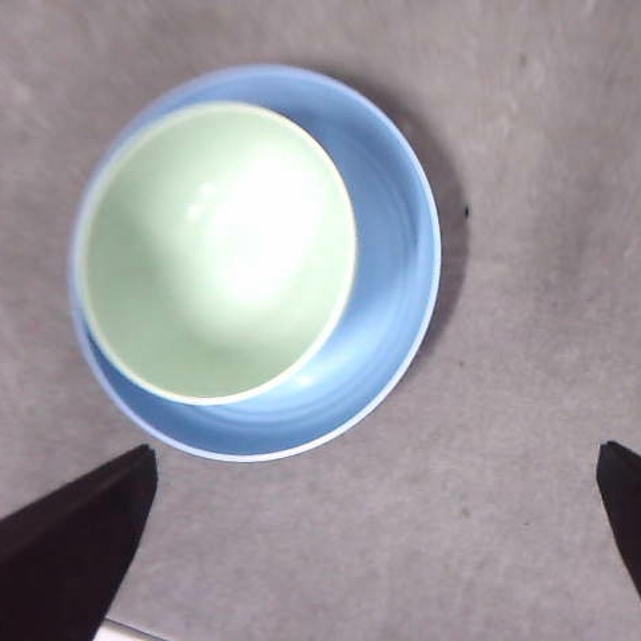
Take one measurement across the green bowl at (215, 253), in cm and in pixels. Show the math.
Real size: about 13.7 cm
Edges: (215, 103), (215, 403)
Size in pixels = 403 - 103 = 300 px
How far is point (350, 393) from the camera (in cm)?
29.7
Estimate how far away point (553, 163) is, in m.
0.297
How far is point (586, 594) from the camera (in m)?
0.278
